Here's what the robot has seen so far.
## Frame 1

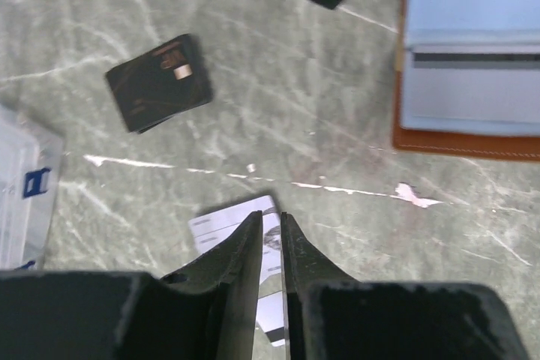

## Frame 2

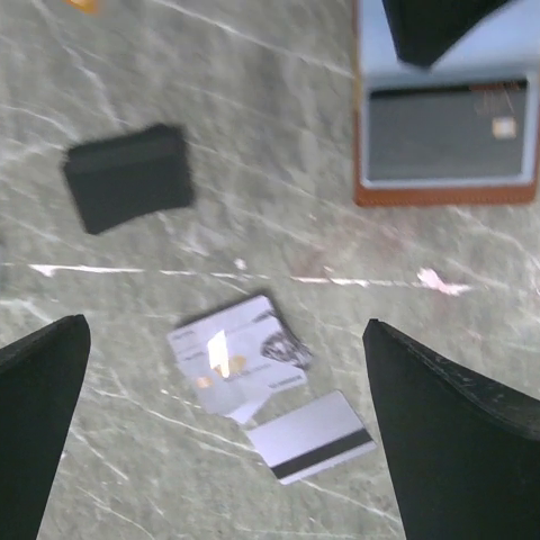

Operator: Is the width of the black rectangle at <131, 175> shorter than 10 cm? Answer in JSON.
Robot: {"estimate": true}
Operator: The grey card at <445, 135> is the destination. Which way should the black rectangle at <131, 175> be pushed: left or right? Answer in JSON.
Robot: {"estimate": "right"}
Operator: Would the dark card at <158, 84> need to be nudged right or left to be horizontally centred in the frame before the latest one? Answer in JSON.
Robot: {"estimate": "right"}
